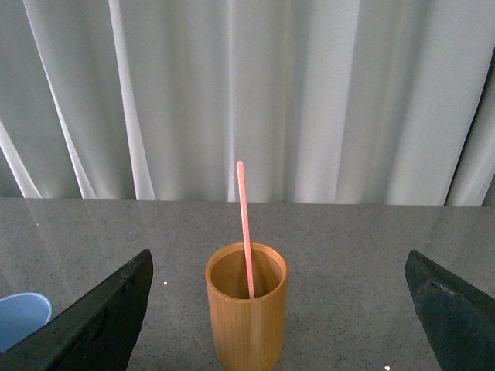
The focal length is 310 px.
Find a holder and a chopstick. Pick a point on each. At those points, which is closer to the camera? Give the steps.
Holder: pixel (246, 317), depth ≈ 28.3 cm
Chopstick: pixel (245, 224), depth ≈ 33.1 cm
Compare the depths: 28.3 < 33.1
Answer: holder
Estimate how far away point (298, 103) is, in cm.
56.4
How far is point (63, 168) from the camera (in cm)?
66.5
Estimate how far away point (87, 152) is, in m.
0.61
